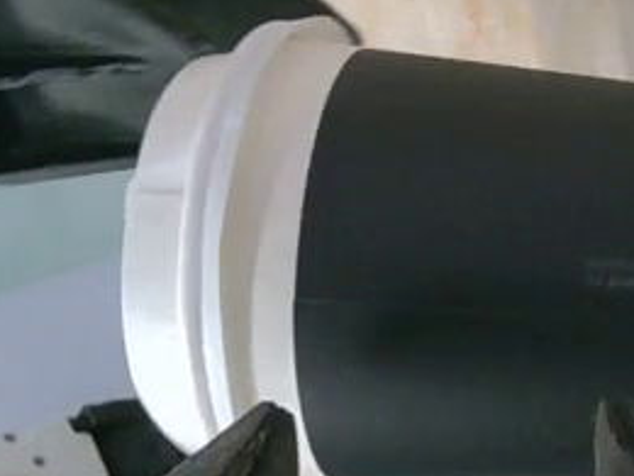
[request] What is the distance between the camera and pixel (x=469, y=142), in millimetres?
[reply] Approximately 161 millimetres
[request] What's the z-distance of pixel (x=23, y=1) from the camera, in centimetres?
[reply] Approximately 24.3 centimetres
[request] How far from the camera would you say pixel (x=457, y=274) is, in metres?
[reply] Approximately 0.154 metres
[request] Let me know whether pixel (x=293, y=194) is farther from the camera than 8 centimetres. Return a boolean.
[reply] True
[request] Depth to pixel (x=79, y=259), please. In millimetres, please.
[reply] Approximately 671 millimetres
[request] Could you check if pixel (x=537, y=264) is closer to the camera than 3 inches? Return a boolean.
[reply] False
